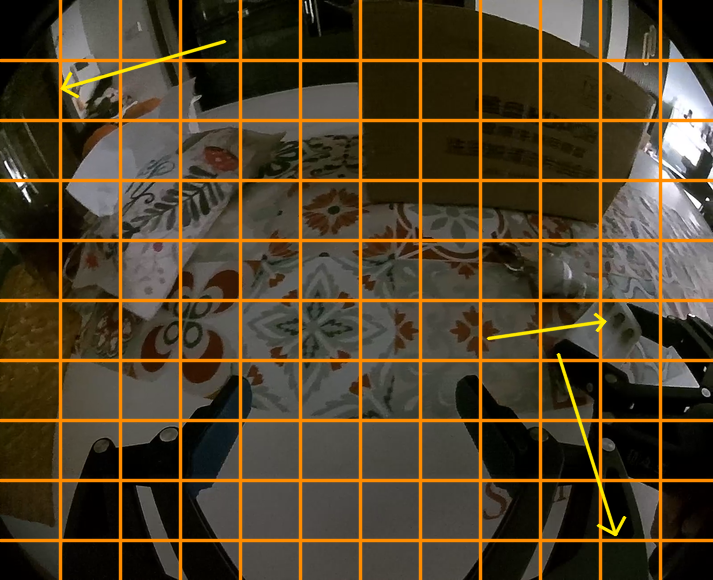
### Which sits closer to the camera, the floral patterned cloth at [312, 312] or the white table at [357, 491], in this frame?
the white table

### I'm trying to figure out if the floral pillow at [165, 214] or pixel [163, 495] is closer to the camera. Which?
pixel [163, 495]

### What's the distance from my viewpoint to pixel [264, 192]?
around 9 inches

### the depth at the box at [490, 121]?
around 5 inches

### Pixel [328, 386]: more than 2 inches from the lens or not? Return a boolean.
true

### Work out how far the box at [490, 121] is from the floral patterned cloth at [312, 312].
around 6 inches

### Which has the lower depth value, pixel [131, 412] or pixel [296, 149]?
pixel [131, 412]

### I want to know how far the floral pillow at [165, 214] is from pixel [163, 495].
around 7 inches

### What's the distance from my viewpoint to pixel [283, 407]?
around 5 inches

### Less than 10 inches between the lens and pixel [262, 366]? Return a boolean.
true

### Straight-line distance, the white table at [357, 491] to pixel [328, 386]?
around 2 inches

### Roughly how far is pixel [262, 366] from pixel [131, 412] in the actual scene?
around 4 inches

